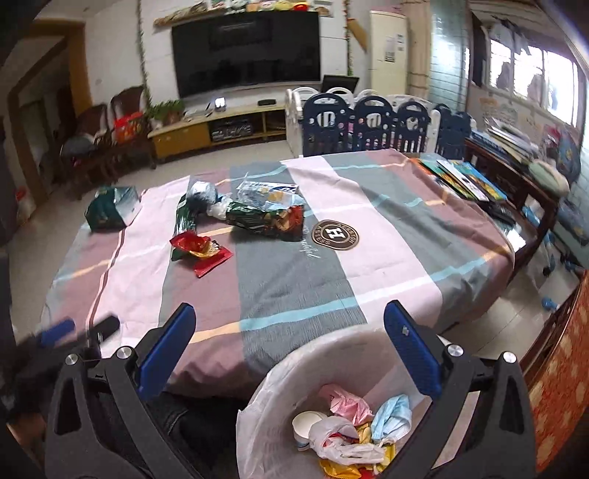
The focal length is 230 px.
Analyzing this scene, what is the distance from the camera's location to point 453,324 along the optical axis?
313 millimetres

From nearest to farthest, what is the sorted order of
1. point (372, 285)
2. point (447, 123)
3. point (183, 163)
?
point (372, 285)
point (447, 123)
point (183, 163)

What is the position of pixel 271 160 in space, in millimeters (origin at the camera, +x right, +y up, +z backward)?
(-178, 687, -1887)

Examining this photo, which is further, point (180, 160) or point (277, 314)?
point (180, 160)

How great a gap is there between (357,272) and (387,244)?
0.277 ft

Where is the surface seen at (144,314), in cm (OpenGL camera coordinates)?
(-21.6, -10.9, -26.8)

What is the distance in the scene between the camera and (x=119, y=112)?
1.848 metres

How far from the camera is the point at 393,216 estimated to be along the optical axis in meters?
0.411

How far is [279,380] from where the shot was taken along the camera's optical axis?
199 mm

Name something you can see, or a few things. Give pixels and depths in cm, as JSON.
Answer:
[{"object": "dark snack bag", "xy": [263, 219], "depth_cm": 37.2}, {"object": "lined trash bin", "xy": [280, 387], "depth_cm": 19.5}]

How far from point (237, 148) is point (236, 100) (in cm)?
65.8

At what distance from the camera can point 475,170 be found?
562mm

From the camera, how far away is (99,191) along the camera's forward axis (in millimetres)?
424

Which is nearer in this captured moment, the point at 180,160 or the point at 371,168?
the point at 371,168

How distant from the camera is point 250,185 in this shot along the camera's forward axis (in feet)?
1.602

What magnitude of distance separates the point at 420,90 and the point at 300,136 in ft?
6.275

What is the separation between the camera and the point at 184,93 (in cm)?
196.8

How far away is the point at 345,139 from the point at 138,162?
2426mm
